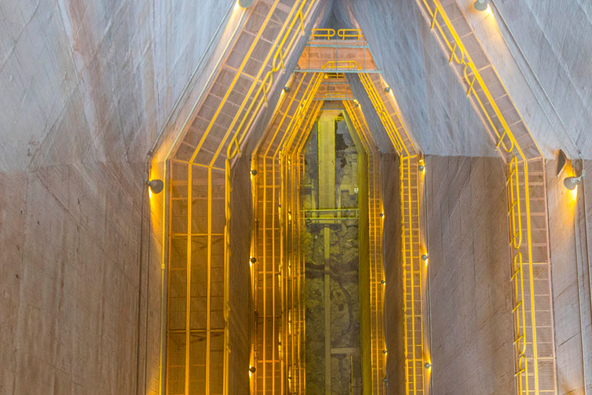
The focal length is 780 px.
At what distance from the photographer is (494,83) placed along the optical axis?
1158 centimetres

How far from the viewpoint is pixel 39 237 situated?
721 cm

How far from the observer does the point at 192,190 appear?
13576 millimetres

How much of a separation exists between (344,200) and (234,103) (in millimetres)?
17445

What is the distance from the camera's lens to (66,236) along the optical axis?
805 cm

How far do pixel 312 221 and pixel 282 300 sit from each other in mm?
7585

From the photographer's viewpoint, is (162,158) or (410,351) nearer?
(162,158)

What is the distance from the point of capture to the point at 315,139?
30.9 m

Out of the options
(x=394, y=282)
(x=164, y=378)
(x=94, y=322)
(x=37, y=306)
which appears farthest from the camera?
(x=394, y=282)

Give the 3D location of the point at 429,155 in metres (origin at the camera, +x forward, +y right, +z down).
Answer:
(18.13, 3.14, -0.99)

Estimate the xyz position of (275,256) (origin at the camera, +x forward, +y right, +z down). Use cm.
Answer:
(2341, -60, 177)

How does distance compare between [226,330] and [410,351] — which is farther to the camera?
[410,351]

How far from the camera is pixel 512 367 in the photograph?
1131 centimetres

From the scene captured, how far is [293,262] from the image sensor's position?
26426 millimetres

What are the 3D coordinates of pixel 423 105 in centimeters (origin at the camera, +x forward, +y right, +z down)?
(1596, 264, -189)

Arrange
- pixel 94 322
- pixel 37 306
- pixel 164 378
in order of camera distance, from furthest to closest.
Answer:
pixel 164 378, pixel 94 322, pixel 37 306

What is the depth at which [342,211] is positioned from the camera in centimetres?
3041

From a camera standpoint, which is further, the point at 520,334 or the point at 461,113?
the point at 461,113

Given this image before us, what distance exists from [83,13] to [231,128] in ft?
22.0

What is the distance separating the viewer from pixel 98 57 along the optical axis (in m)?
7.74

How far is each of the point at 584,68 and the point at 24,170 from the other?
6029mm

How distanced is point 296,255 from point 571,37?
1874 centimetres

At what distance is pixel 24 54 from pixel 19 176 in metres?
1.19
